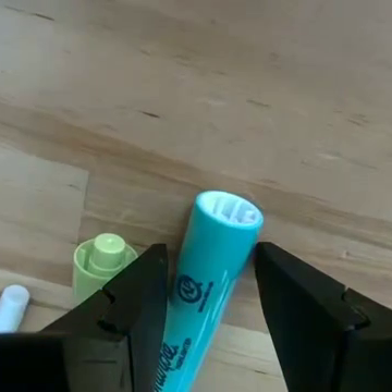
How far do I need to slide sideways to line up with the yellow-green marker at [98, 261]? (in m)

I'd say 0.035 metres left.

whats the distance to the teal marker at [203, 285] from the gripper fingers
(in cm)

approx 1.1 centimetres

